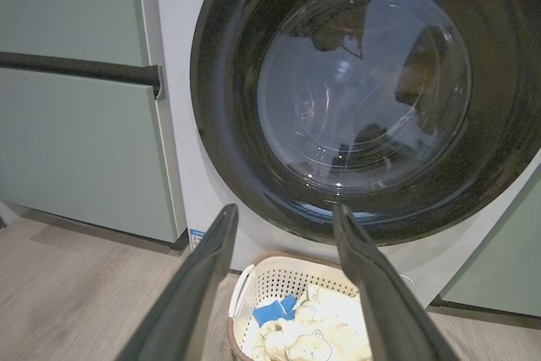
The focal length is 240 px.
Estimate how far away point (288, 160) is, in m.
0.46
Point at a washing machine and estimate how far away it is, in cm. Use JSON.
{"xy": [385, 107], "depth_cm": 37.4}
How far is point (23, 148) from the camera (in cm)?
54.2
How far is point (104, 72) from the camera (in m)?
0.41
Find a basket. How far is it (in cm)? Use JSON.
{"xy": [279, 276], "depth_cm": 57.2}
